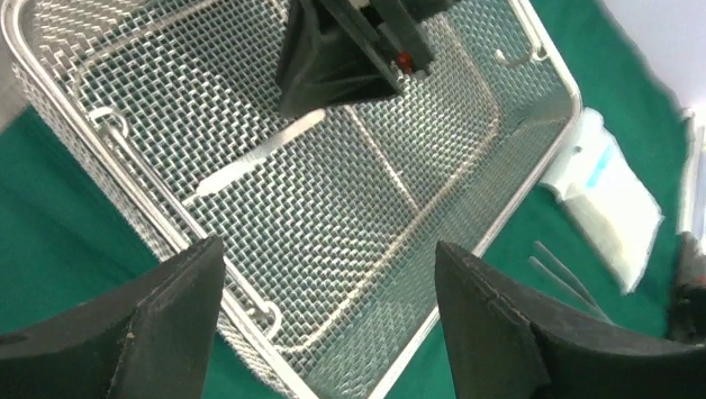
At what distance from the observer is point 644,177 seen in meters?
0.609

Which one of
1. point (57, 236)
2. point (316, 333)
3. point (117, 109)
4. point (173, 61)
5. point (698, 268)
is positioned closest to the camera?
point (57, 236)

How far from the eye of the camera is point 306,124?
13.05 inches

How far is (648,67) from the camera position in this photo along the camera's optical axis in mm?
680

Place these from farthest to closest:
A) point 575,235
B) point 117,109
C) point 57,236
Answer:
point 575,235, point 117,109, point 57,236

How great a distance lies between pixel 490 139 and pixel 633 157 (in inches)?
10.51

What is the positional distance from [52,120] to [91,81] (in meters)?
0.046

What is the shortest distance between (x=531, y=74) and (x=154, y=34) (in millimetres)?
306

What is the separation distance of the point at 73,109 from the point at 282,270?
0.512 feet

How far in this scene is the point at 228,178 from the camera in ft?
0.959

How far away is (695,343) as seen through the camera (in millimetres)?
552

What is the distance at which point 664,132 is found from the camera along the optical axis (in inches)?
26.29

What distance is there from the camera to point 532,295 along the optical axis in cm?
9.9

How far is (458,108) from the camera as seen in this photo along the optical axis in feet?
1.405

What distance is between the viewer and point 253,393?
280 millimetres

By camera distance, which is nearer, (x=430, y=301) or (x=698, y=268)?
(x=430, y=301)

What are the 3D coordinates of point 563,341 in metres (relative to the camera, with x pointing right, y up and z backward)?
(0.031, -0.021, -0.073)

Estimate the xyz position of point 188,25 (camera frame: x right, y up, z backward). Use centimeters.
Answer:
(-10.3, 10.9, -29.6)

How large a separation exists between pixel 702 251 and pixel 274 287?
60.1 cm

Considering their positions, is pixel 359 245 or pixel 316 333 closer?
pixel 316 333

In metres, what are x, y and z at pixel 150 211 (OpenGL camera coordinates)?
(-0.085, -0.005, -0.199)

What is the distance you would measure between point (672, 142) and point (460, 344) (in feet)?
2.304

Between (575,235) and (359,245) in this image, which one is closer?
(359,245)
